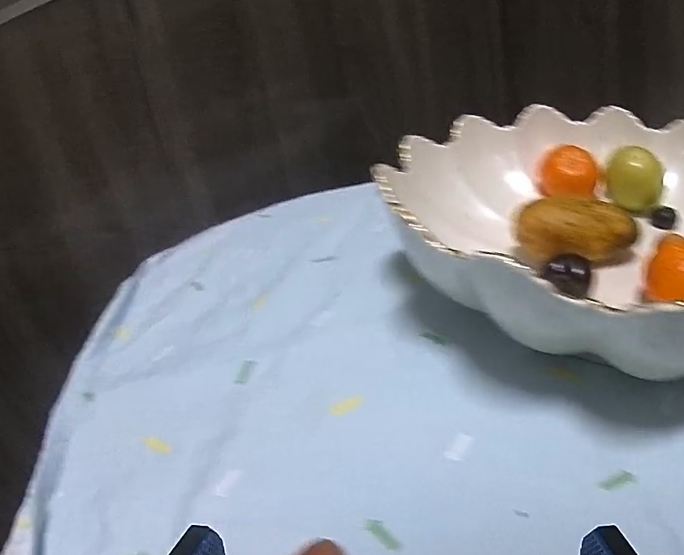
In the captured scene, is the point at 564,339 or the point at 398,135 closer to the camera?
the point at 564,339

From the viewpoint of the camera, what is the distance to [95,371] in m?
0.277

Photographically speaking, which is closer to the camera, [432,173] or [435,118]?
[432,173]

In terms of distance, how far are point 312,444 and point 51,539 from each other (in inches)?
5.20

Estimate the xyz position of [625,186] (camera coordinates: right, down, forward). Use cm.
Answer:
(19.1, -7.3, 30.4)

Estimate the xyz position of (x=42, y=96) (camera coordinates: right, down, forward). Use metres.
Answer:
(-0.262, -0.174, 0.363)

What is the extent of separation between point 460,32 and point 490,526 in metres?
0.596

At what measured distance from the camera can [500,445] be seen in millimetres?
182

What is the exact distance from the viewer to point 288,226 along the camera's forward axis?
40.3 centimetres

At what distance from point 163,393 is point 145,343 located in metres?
0.058

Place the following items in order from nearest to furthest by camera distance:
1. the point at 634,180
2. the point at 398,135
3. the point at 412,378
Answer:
the point at 412,378 → the point at 634,180 → the point at 398,135

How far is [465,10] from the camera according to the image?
56.8 centimetres

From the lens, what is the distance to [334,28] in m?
0.493

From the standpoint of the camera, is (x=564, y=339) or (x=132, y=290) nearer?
(x=564, y=339)

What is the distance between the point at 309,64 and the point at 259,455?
1.380ft

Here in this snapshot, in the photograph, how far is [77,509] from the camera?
189 mm

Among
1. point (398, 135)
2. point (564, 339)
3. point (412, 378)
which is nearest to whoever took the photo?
point (564, 339)

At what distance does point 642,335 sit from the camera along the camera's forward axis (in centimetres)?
14.4

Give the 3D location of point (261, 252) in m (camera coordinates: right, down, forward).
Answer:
(-0.060, -0.020, 0.371)

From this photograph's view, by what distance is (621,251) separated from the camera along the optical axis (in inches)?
10.05

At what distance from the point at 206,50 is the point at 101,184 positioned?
0.156 m

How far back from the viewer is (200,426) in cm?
22.3

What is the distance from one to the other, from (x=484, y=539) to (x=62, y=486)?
0.198 meters
